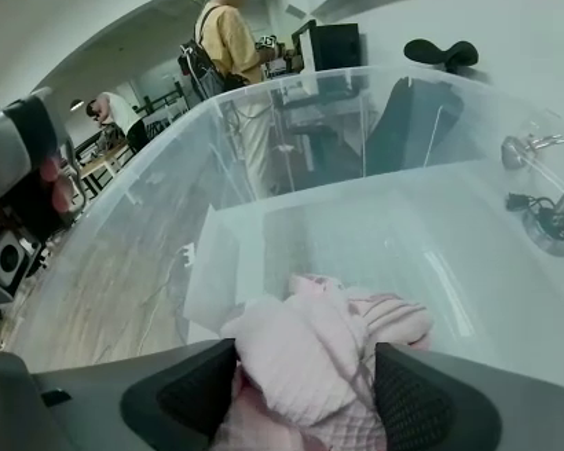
Q: distance between the point at column 387, row 391 and the point at column 336, row 125?
[A] 25.0cm
[B] 46.7cm
[C] 13.4cm
B
how far away is the point at column 156, row 110 from the point at column 307, row 77
[A] 507.8cm
[B] 131.7cm
[C] 258.6cm
[D] 67.1cm
A
Is it the point at column 307, row 77 or the point at column 156, row 110 that's closer to the camera?
[A] the point at column 307, row 77
[B] the point at column 156, row 110
A
If I drew a straight line from the point at column 154, row 175 to the point at column 350, row 151, how long would it be?
[A] 20.4cm
[B] 40.0cm
B
Compare the depth of the point at column 350, row 151 and the point at column 387, row 391. Which is farther?
[A] the point at column 350, row 151
[B] the point at column 387, row 391
A
Order the point at column 398, row 131 and the point at column 154, row 175 by distance to the camera: which is closest?
[A] the point at column 154, row 175
[B] the point at column 398, row 131
A
